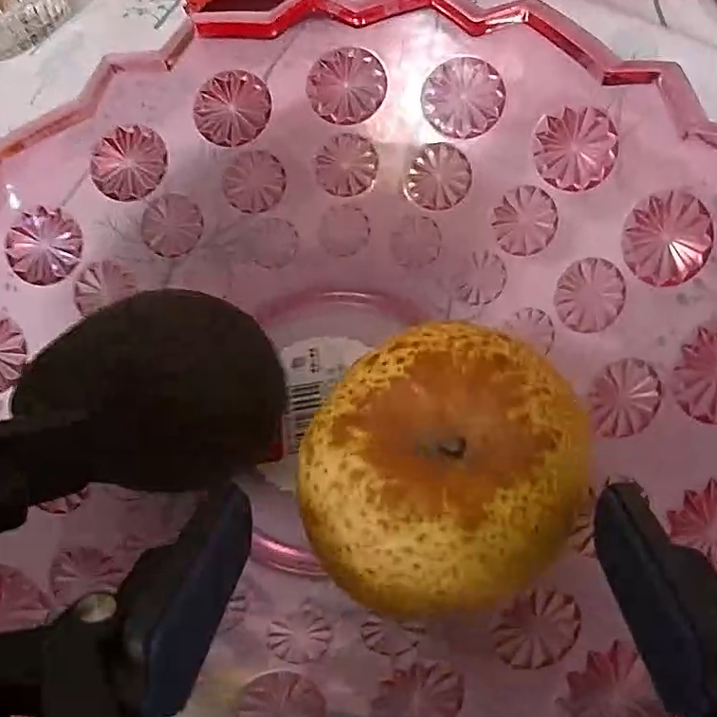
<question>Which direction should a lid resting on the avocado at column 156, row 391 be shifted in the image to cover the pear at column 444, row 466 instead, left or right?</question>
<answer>right</answer>
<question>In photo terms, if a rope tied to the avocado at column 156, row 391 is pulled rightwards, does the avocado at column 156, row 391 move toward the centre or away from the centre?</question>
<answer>toward the centre</answer>
